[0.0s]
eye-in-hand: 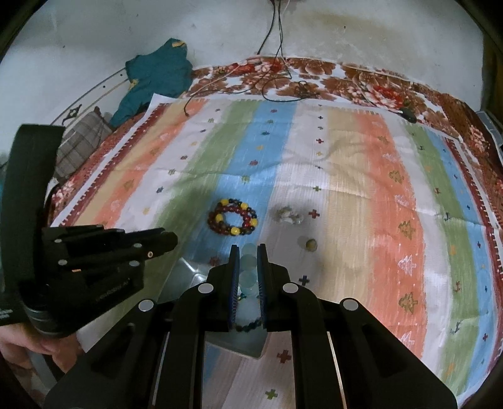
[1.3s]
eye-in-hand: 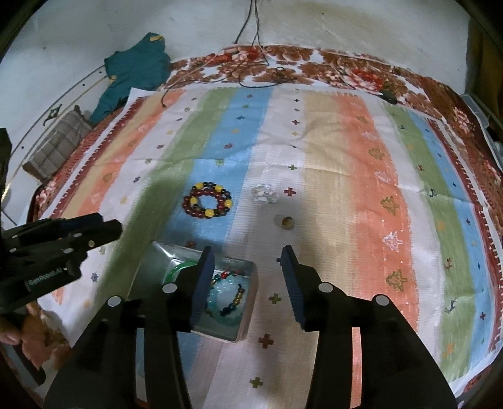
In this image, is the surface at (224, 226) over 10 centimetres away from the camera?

yes

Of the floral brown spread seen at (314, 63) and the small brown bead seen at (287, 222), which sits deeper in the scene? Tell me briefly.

The more distant is the floral brown spread.

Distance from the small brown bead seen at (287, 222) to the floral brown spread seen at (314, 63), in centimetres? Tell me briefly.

roughly 74.5 centimetres

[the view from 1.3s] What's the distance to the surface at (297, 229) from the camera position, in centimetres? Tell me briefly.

28.6 centimetres.

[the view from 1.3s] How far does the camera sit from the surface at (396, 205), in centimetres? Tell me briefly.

The surface at (396, 205) sits about 28.5 centimetres away.

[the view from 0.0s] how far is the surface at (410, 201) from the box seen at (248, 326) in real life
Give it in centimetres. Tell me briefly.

Roughly 38.7 centimetres.

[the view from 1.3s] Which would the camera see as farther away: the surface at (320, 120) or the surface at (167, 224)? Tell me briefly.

Probably the surface at (320, 120).

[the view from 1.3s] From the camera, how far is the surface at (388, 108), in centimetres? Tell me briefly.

Approximately 47.1 centimetres.

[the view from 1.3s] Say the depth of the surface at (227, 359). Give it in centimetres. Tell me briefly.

That's 18.4 centimetres.

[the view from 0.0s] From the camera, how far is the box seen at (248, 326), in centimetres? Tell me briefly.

Maybe 23.0 centimetres.

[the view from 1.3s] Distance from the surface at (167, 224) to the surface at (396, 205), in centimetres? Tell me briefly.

Around 41.8 centimetres, point to point.

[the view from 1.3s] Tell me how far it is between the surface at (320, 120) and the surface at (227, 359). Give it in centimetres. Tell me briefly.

My estimate is 51.7 centimetres.

